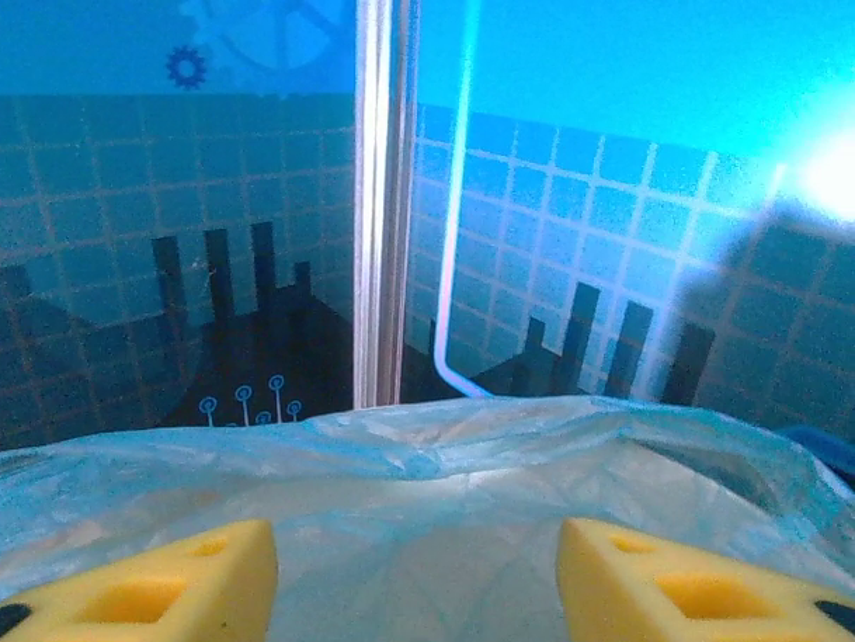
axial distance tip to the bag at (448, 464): 109 mm
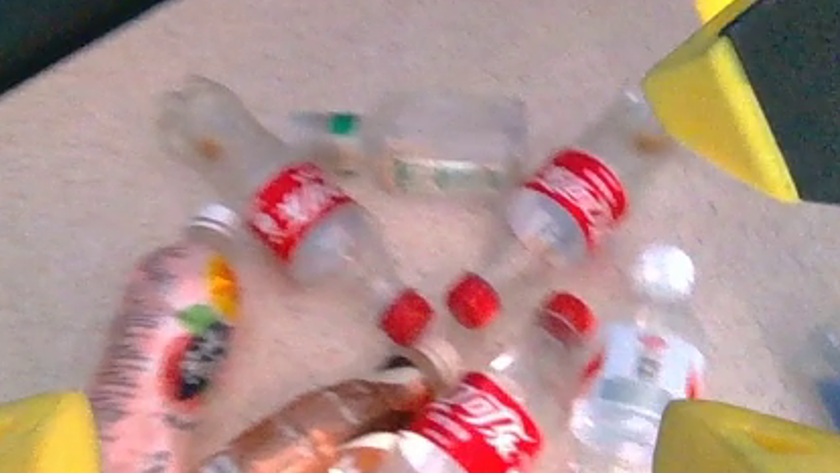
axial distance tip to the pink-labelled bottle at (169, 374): 248 mm
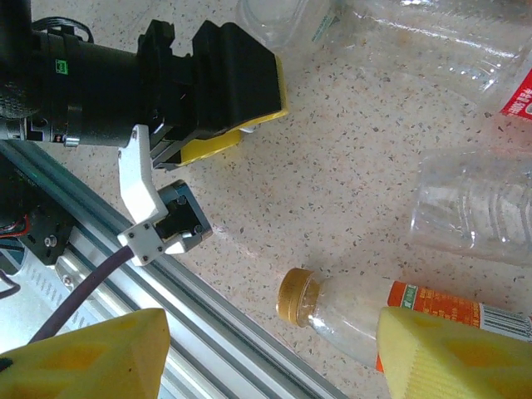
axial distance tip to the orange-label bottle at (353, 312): 83 mm
